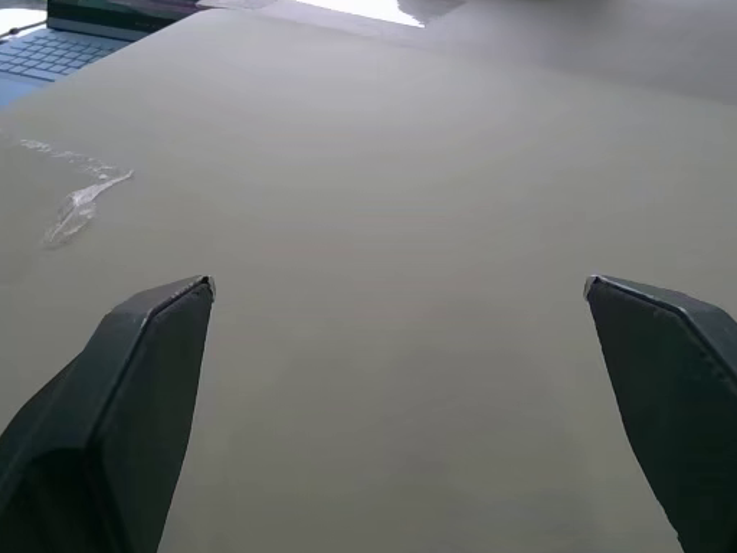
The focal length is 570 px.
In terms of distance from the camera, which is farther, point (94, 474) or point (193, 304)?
point (193, 304)

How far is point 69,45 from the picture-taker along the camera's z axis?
2.097ft

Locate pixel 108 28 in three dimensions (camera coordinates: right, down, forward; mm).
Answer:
(-315, -301, 669)

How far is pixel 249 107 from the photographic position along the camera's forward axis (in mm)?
233

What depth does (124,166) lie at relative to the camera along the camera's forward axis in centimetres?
19.0

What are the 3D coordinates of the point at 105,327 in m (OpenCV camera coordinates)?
(-0.034, 0.007, 0.072)

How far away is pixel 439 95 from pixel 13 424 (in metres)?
0.23

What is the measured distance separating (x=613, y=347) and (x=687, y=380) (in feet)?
0.06

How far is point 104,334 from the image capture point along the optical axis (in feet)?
0.23

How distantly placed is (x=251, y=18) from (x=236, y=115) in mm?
131

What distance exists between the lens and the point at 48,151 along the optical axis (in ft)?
0.64

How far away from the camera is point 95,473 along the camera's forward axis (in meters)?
0.06

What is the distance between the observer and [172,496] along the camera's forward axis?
7.9 centimetres

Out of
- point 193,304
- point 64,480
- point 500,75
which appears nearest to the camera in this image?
point 64,480

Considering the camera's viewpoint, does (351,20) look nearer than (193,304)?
No

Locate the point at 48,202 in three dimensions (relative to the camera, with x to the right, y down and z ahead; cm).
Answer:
(-10.0, -2.3, 17.3)

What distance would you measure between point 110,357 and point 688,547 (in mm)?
76

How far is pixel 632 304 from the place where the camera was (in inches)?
3.49

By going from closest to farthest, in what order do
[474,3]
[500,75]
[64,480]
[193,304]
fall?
[64,480] < [193,304] < [500,75] < [474,3]

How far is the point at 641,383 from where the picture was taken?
3.34 inches

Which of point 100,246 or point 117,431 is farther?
point 100,246

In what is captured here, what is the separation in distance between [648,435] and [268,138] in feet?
0.56
